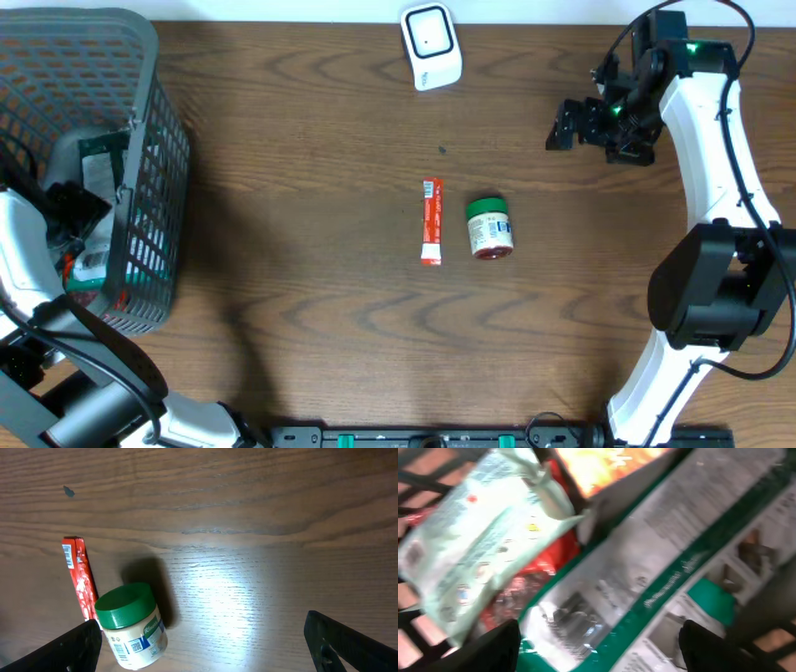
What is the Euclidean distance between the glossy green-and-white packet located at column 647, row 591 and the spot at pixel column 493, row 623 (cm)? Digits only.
12.1
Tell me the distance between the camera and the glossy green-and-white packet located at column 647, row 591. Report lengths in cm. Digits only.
15.3
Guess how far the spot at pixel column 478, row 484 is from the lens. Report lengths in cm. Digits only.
12.1
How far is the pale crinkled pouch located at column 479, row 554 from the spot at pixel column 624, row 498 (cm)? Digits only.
11.1
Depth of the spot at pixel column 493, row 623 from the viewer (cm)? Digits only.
15.6
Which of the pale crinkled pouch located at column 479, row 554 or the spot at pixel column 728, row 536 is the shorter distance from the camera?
pale crinkled pouch located at column 479, row 554
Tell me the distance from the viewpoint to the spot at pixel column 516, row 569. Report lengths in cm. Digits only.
12.2
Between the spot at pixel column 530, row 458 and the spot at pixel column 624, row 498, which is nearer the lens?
spot at pixel column 530, row 458
